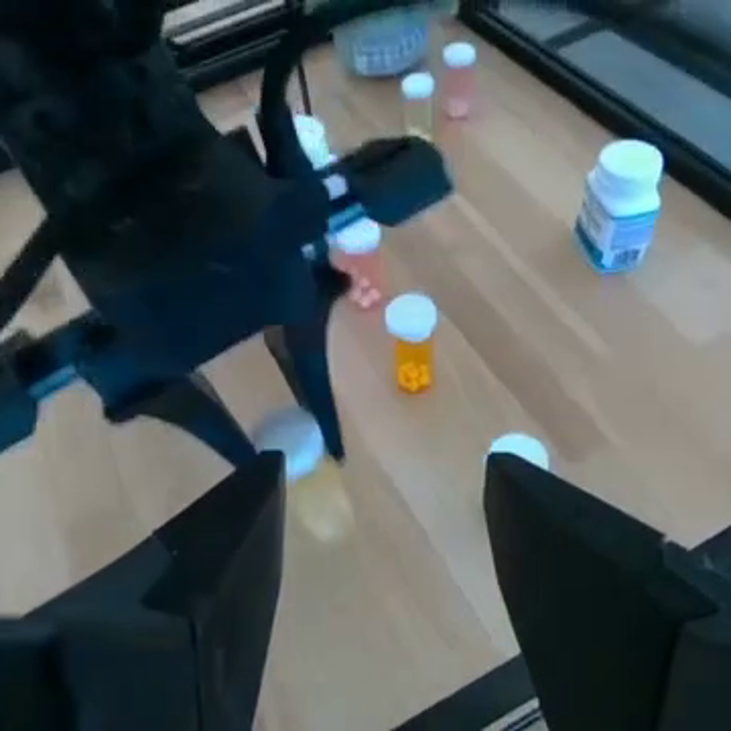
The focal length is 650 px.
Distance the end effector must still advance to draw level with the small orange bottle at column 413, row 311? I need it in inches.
9.4 in

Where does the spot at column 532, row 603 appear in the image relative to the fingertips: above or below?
below

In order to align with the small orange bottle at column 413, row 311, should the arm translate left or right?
right

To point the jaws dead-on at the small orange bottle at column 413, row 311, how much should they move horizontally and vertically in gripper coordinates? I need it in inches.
1.3 in to the right; 1.6 in down

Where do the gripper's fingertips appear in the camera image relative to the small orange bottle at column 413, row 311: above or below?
below

